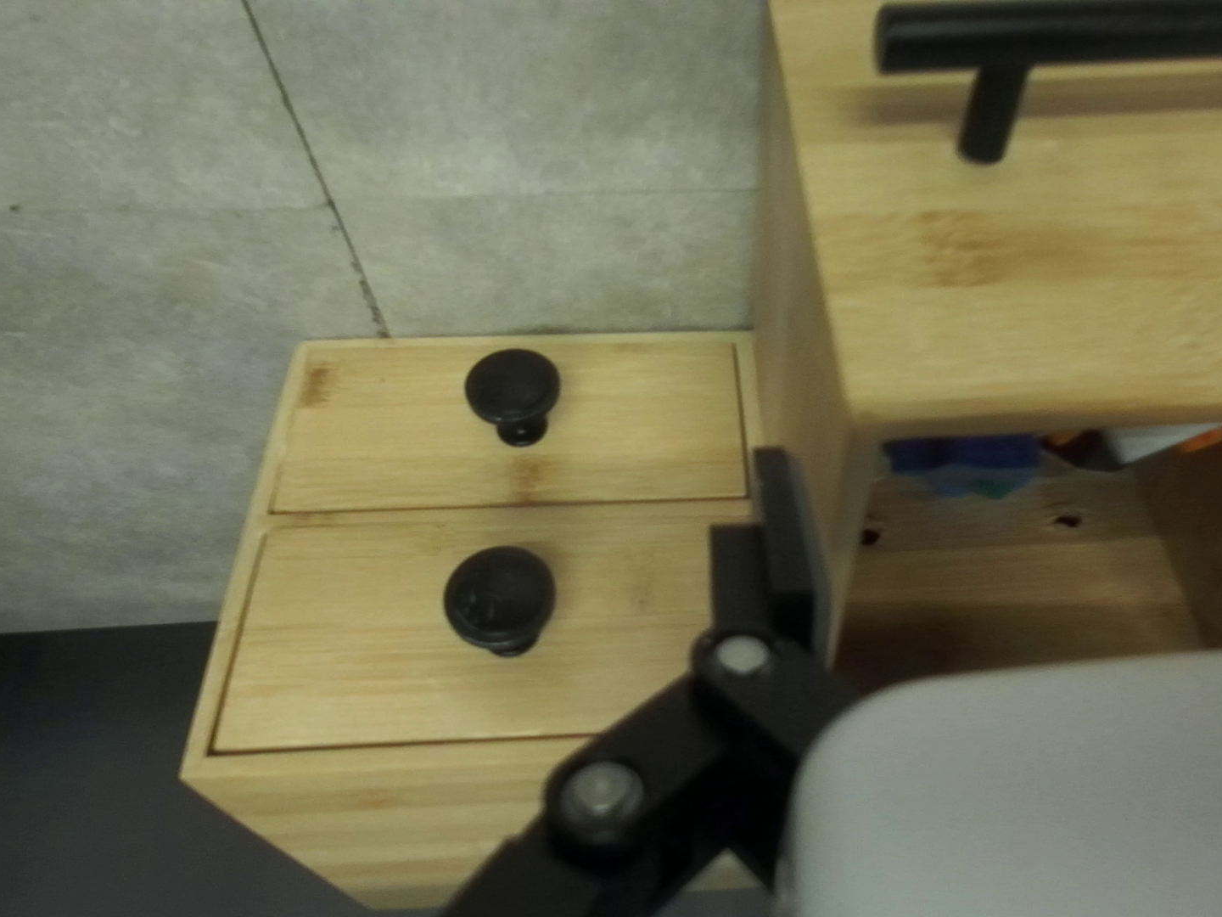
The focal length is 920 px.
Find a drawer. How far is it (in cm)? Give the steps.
Location: (391, 447)
Endpoints: (287, 428), (740, 414)
Apparent span = sqrt((740 - 287)**2 + (428 - 414)**2) = 453 px
Actual span ~ 15.7 cm
Depth = focal length * actual span / apparent span = 920 * 15.7 / 453 = 31.9 cm
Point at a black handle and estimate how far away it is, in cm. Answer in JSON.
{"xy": [1042, 42], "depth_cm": 17.4}
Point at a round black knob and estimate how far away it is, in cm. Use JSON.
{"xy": [510, 386], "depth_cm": 30.0}
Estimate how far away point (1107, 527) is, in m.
0.35
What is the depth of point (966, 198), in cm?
20.0
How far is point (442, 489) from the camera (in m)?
0.30
